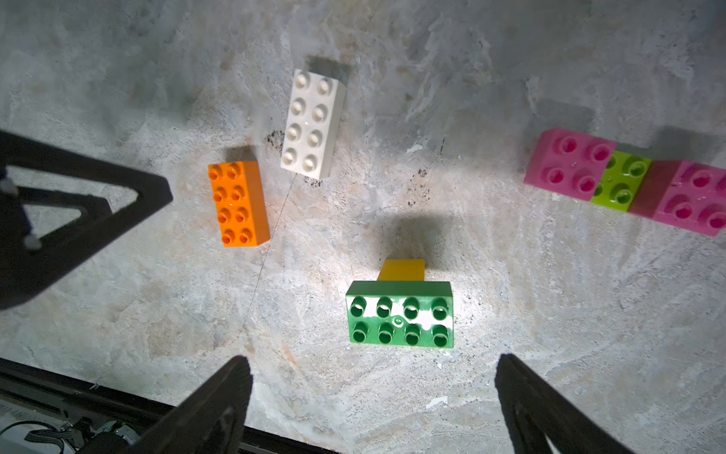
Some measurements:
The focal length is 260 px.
- the lime brick seen at (626, 169) offset above or below gripper aim (wrist camera): Up by 4.7 centimetres
- L/R offset from the fingertips to the lime brick seen at (626, 169): Right by 15.3 centimetres
- the lime brick seen at (626, 169) depth along approach from fingertips: 9.0 centimetres
